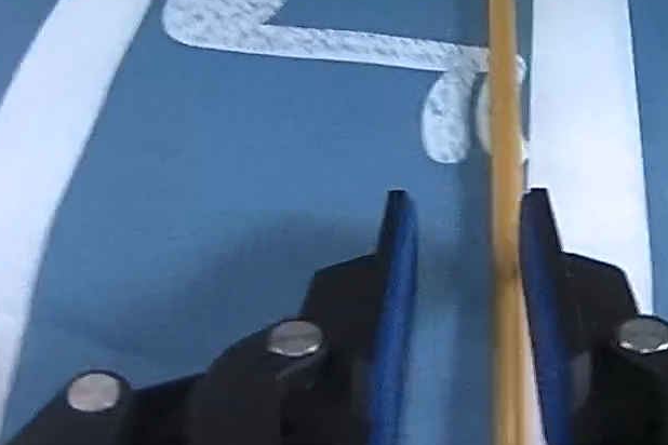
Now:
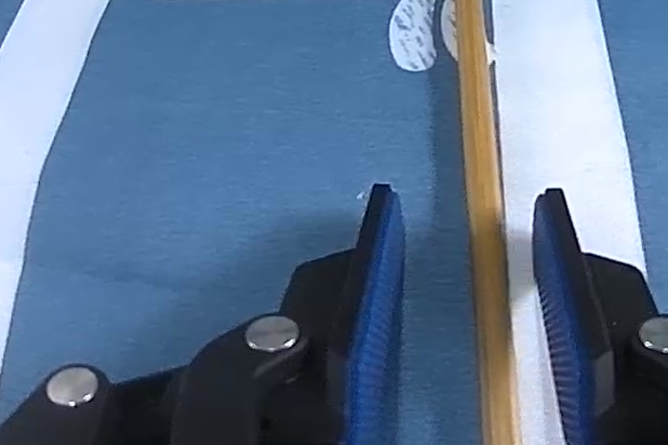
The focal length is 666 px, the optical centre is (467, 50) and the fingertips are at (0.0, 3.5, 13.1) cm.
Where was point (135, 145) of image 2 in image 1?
[151, 208]
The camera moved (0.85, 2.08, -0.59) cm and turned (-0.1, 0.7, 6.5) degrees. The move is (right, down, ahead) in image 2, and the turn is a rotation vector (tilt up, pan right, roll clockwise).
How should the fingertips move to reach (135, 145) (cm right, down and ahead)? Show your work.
Same point in image 1: (151, 208)
Lens distortion: too large to triangulate
Depth ≈ 13.7 cm
Right of the camera ≈ -7.6 cm
Down from the camera ≈ 2.2 cm
From the fingertips = (right, down, depth) - fingertips = (-7.6, 2.2, 13.7) - (0.0, 3.5, 13.1) = (-7.6, -1.3, 0.6) cm
Between the fingers? no
